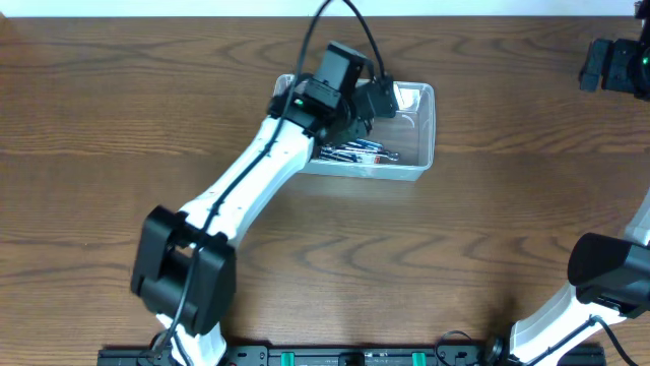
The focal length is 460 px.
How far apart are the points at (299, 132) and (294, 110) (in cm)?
3.6
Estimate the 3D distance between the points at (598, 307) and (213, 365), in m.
0.503
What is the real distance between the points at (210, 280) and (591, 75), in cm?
55.8
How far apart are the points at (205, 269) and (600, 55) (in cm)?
57.2
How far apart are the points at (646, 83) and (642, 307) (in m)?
0.271
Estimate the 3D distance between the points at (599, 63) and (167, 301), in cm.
61.5
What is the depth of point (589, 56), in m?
0.620
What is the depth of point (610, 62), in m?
0.598
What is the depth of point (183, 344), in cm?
56.0
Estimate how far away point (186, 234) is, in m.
0.472
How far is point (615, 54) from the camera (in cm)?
59.7
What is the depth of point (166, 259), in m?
0.488
